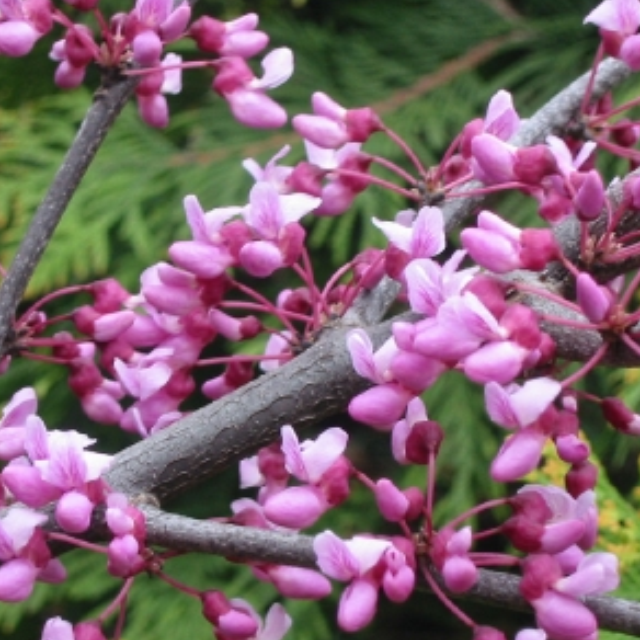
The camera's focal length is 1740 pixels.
Prompt: What's the straight distance from the blossom bunch at column 128, row 44 over to the pink flower at column 58, row 474?
Response: 6.7 centimetres

Prompt: What depth does the camera see point column 31, row 481 at?
Response: 19.4 centimetres

Prompt: what is distance of the pink flower at column 58, row 474 to the camera
Response: 19.3 centimetres

Prompt: Estimate how far from the lens the blossom bunch at column 128, row 44 is.
Response: 23.2 centimetres

Prompt: What is the depth value of point column 196, row 443?
Response: 20.2 centimetres

Prompt: More than 10 centimetres between the camera and point column 538, row 522?
Response: yes

Prompt: What's the distance from my viewpoint to point column 527, row 524?
Response: 19.0 centimetres

Prompt: What is the true 3D distance from point column 196, row 443 to point column 527, row 524?
Response: 4.0 centimetres

